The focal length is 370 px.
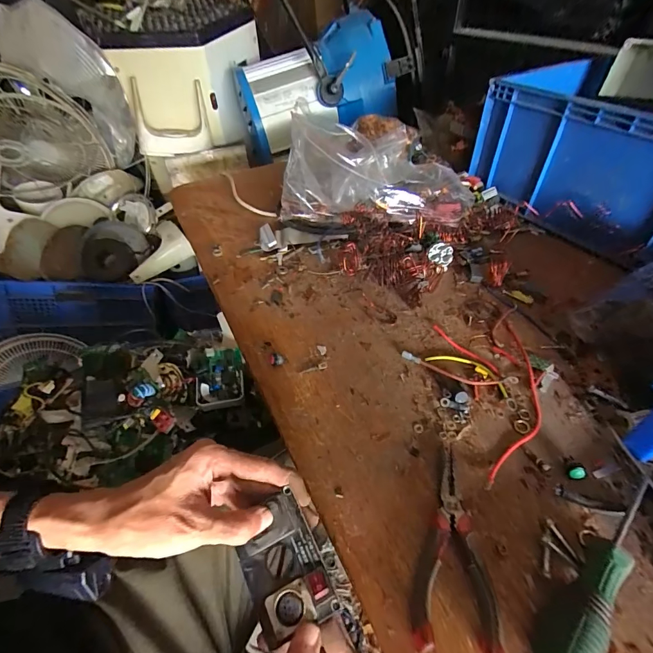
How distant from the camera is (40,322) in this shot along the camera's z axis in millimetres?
1082

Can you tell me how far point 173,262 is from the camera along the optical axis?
1.126 m

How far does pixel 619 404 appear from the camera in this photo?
14.89 inches

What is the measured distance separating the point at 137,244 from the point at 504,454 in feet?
3.895

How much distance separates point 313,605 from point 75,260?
1.198 m

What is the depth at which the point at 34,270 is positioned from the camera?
3.452 feet

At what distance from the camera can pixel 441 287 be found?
1.713 ft

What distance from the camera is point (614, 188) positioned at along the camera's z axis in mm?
508

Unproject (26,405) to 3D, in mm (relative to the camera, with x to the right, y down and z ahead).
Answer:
(-520, 136, 635)

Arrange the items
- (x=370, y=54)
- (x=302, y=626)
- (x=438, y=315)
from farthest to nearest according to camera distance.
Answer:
1. (x=370, y=54)
2. (x=438, y=315)
3. (x=302, y=626)

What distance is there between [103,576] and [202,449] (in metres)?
0.144

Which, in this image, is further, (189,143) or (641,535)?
(189,143)

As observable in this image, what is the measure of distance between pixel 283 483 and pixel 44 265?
1183mm

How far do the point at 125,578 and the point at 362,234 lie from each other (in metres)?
0.525

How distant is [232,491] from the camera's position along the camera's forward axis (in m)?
0.302

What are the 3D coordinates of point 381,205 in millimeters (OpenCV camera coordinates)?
(83, -184, 556)

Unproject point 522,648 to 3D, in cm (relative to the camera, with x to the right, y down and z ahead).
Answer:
(13.7, 22.4, 25.5)

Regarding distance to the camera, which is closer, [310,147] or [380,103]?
[310,147]

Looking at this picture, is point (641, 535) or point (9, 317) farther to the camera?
point (9, 317)

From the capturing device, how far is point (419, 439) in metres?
0.366

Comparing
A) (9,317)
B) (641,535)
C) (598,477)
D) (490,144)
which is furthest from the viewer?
(9,317)

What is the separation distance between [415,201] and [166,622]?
2.010 ft

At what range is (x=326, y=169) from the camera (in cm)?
52.7
